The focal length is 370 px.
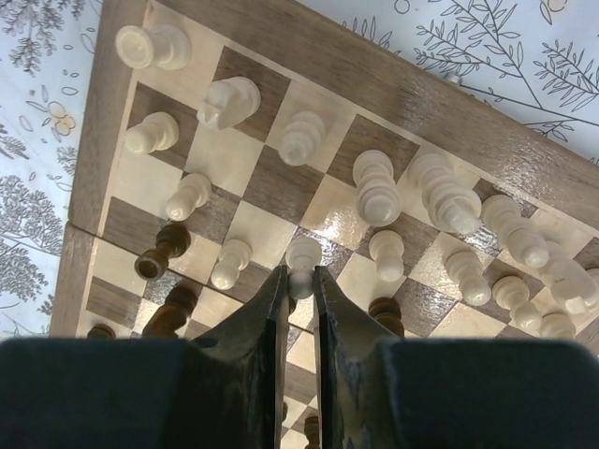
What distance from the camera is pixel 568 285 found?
0.146 meters

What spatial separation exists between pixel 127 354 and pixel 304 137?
0.338ft

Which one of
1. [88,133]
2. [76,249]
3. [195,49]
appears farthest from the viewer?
[76,249]

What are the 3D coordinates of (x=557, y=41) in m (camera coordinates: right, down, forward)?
(0.109, -0.080, 0.155)

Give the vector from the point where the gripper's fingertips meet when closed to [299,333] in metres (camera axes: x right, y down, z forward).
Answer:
(0.000, 0.041, 0.063)

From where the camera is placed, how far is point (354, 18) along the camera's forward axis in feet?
0.526

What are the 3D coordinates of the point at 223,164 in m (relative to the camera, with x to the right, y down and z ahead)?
(-0.037, -0.030, 0.171)

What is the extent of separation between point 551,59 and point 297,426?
0.840 ft

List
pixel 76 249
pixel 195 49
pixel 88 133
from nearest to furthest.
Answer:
pixel 195 49
pixel 88 133
pixel 76 249

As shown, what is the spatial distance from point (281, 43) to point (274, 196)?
0.217ft

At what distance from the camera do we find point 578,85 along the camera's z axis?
162mm

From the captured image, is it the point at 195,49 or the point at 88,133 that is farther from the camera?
the point at 88,133

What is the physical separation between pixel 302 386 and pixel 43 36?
24.0 centimetres

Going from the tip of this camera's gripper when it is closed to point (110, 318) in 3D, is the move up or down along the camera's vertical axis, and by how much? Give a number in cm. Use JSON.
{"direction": "down", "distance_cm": 3.6}

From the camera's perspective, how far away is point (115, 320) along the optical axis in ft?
0.740

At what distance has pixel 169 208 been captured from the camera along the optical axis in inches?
6.12

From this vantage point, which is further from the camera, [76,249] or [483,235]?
[76,249]

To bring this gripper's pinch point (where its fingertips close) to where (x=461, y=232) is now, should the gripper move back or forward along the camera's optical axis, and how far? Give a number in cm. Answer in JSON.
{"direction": "back", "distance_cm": 3.5}

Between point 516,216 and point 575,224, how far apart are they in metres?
0.043

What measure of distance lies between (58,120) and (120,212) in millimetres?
65

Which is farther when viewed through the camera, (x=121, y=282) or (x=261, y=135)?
(x=121, y=282)

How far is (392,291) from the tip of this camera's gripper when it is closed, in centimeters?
6.6

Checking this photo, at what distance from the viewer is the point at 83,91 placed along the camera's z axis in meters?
0.190

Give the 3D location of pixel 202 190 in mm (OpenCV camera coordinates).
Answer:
(-47, -18, 170)

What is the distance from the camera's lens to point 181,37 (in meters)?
0.143

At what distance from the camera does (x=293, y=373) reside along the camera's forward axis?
0.228 metres

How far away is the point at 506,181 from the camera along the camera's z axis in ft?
0.524
